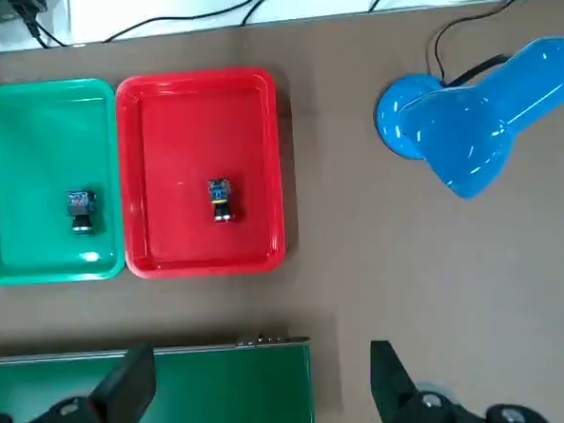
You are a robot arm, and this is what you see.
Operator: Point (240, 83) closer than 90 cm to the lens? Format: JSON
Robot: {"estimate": true}
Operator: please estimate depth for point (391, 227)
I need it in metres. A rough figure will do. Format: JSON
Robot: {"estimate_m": 0.62}
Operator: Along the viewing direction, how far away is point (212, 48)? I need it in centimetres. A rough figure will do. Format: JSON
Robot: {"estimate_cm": 63}
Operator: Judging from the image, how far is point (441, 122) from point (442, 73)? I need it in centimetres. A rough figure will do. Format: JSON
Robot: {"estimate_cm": 36}
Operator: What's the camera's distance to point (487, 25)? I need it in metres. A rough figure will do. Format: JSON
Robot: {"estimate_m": 0.61}
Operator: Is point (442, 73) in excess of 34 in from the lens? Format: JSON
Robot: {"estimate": false}
